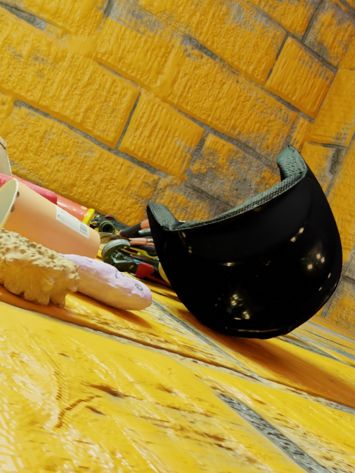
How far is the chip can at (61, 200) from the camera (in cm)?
108.9
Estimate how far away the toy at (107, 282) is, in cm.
62.5
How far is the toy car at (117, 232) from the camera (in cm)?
104.1
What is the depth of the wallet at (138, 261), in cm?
107.5
